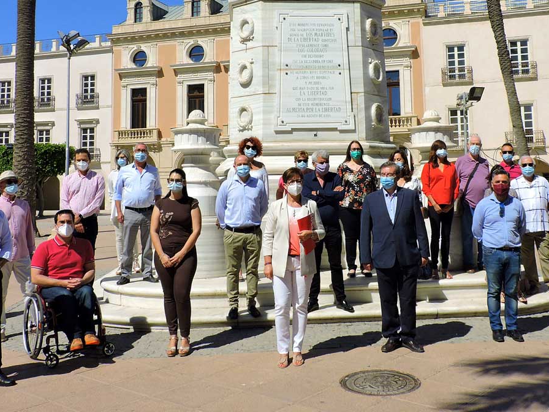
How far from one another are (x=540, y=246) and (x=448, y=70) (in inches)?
1102

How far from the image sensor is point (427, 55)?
106 feet

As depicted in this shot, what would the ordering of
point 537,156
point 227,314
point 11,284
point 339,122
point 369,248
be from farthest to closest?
point 537,156, point 11,284, point 339,122, point 227,314, point 369,248

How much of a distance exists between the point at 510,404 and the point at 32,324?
438 centimetres

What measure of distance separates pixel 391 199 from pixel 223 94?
107ft

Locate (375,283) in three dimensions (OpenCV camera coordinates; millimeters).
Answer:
(1254, 963, 6231)

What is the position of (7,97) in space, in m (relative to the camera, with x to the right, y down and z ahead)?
(-20.84, -8.53, 41.56)

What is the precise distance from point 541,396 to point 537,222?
11.0 ft

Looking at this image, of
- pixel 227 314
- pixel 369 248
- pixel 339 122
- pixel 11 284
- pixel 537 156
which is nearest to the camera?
pixel 369 248

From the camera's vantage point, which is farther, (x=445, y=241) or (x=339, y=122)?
(x=339, y=122)

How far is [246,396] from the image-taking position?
395 cm

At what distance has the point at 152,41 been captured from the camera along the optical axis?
37.5 metres

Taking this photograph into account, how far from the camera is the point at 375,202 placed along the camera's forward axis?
5088 mm

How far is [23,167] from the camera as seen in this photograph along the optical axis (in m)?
13.0

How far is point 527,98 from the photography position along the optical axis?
101 ft

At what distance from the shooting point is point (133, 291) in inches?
263

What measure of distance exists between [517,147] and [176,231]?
1411 centimetres

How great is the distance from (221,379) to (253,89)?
545 centimetres

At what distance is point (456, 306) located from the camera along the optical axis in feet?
19.8

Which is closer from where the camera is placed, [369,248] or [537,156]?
[369,248]

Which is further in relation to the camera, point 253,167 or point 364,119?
point 364,119

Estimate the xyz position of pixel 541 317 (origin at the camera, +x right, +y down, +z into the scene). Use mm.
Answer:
(3212, 1341, 5892)

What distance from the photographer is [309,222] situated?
4864 millimetres
